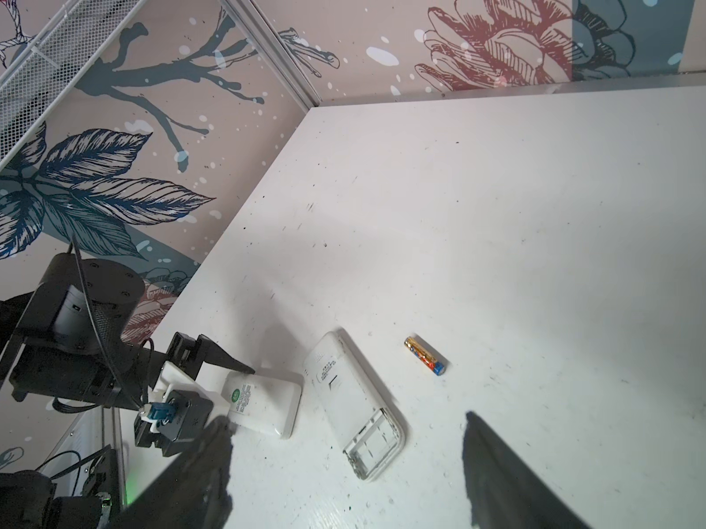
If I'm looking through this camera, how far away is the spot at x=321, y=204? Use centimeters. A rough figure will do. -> ~48 cm
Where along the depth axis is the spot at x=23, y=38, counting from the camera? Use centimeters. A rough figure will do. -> ~44 cm
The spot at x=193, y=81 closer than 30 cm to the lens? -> no
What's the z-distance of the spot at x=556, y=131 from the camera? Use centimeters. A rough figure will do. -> ~31 cm
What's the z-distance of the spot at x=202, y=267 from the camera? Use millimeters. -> ~630 mm
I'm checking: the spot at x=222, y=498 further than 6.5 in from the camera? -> no
